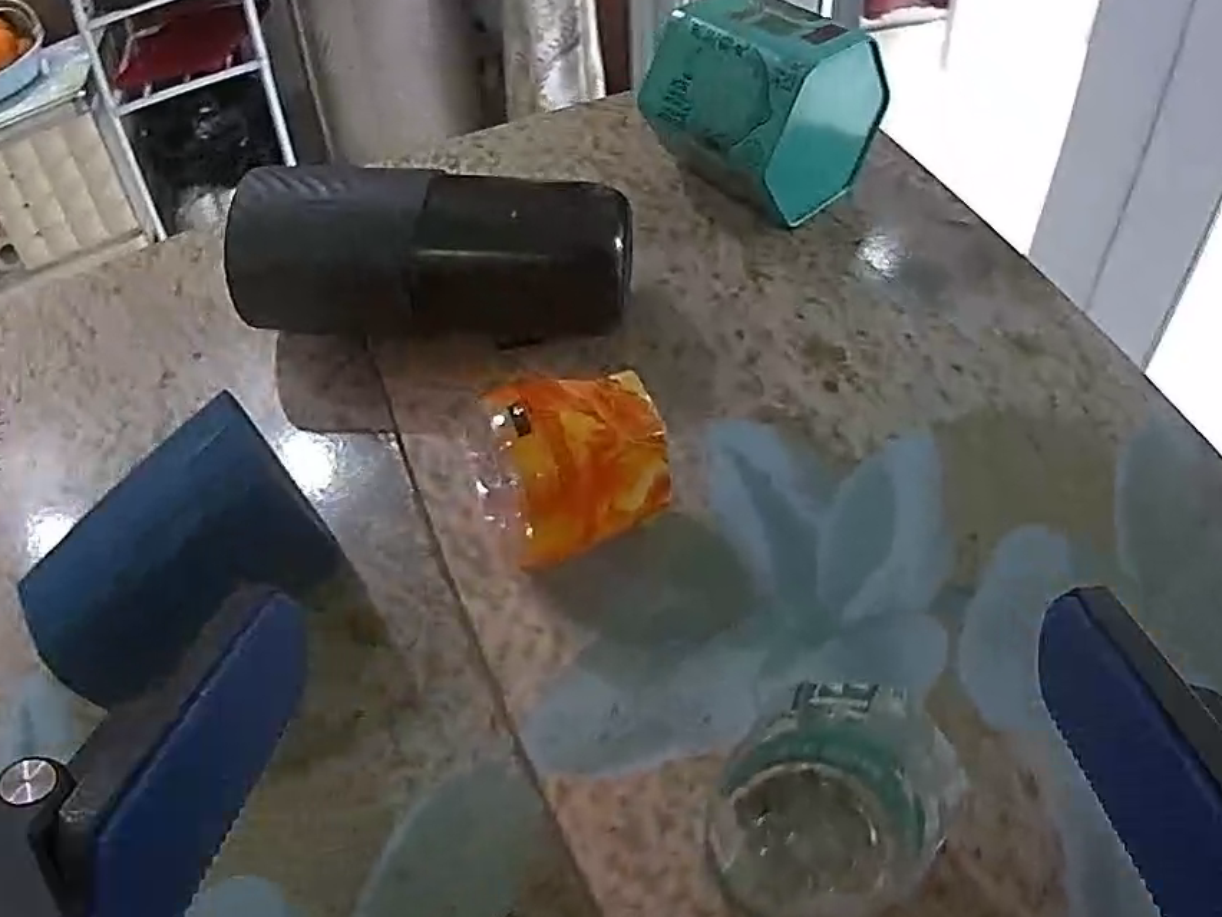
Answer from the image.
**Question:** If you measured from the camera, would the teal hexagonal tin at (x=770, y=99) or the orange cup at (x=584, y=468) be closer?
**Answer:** the orange cup

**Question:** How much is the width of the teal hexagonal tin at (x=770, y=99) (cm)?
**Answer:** approx. 12.7 cm

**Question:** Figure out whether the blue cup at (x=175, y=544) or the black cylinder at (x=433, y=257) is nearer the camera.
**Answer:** the blue cup

